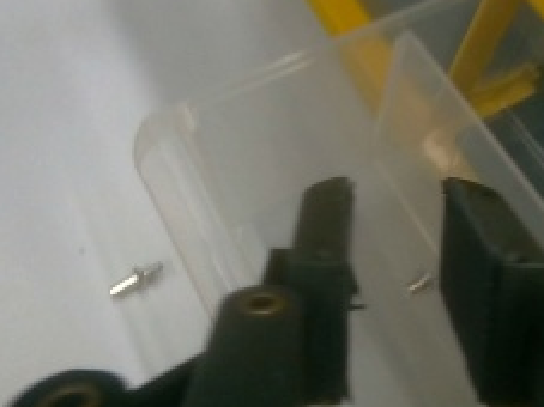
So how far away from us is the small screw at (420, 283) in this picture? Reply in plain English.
The camera is separated from the small screw at (420, 283) by 21.0 centimetres.
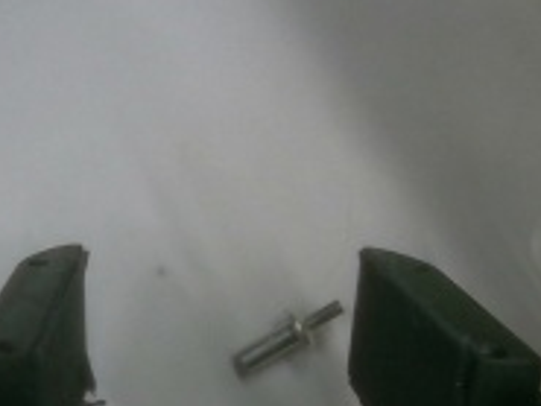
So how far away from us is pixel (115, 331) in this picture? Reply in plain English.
The camera is separated from pixel (115, 331) by 11.8 centimetres.
